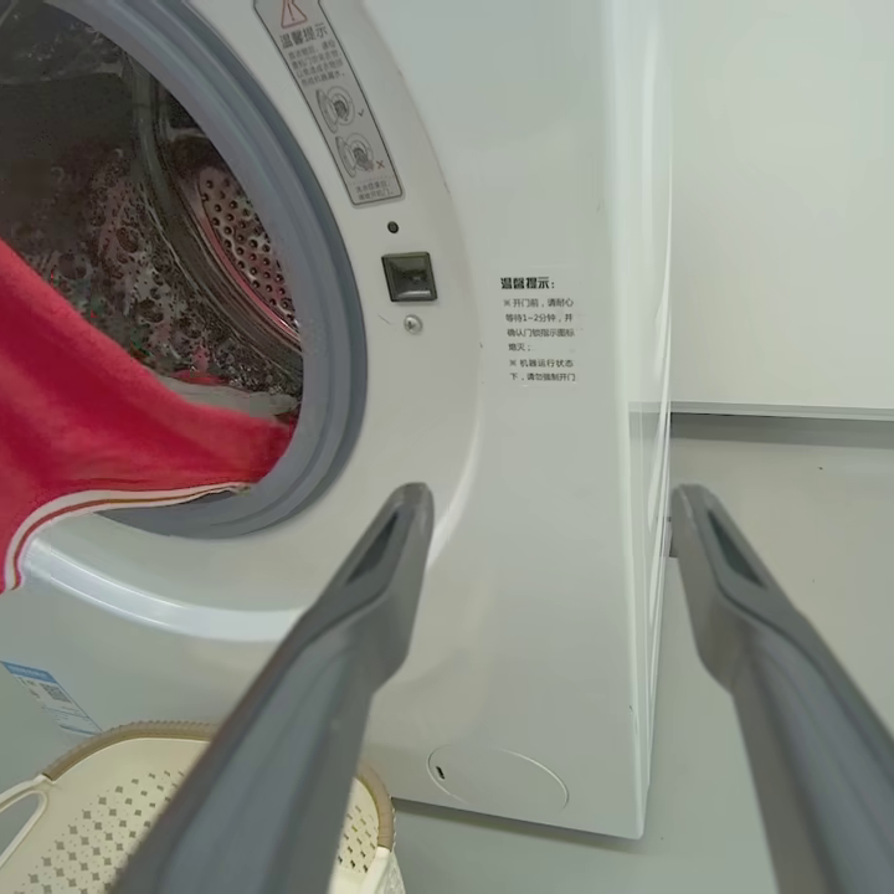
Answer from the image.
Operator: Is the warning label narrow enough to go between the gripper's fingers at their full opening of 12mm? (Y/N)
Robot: N.
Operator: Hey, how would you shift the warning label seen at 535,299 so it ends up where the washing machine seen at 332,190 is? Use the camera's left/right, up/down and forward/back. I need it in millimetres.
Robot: left: 79, up: 46 and forward: 12
